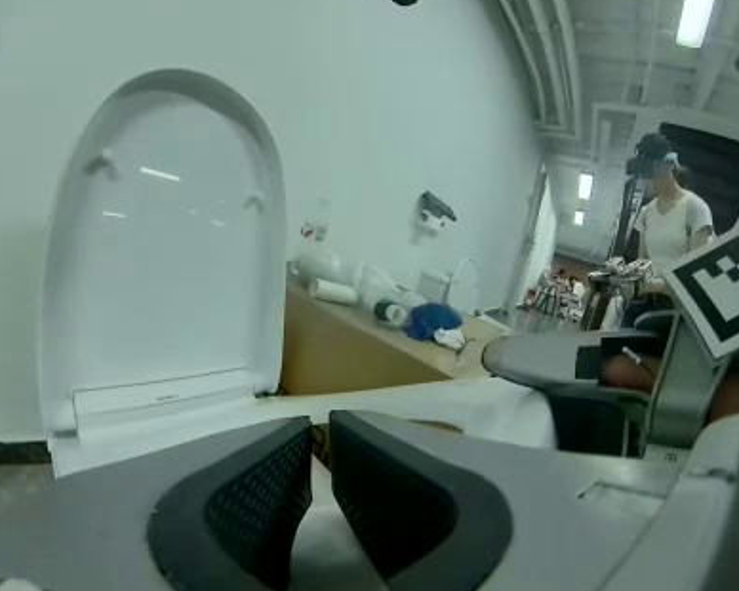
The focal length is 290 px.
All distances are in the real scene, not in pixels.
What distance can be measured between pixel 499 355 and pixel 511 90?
8.480ft

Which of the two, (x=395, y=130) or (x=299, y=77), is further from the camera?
(x=395, y=130)

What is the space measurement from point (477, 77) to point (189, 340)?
1932 mm

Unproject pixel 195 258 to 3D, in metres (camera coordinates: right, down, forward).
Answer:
(-0.270, -0.055, 0.391)

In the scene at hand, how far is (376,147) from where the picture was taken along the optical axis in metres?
0.96

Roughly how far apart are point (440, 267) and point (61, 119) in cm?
175.0

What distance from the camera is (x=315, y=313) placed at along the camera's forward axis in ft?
1.72

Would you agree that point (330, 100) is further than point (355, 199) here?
No

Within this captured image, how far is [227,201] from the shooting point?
41.9 cm

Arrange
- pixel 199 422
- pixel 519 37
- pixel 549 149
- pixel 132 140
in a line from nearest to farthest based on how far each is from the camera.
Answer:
pixel 132 140
pixel 199 422
pixel 519 37
pixel 549 149

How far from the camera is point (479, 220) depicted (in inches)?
79.00

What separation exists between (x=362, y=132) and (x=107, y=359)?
94.5 cm

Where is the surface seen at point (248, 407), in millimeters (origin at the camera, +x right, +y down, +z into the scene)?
(-206, 203, 467)

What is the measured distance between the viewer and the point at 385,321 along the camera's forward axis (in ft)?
1.86

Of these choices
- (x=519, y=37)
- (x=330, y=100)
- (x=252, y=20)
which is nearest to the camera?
(x=252, y=20)

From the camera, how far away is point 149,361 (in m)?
0.35

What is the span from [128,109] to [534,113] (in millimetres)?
3478

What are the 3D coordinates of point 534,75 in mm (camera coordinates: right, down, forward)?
(1477, -1760, 1929)

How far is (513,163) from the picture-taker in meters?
2.33

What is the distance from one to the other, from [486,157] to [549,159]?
8.052 ft

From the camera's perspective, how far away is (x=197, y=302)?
0.41 metres

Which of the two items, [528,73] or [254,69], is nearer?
[254,69]

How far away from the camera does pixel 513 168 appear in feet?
7.83
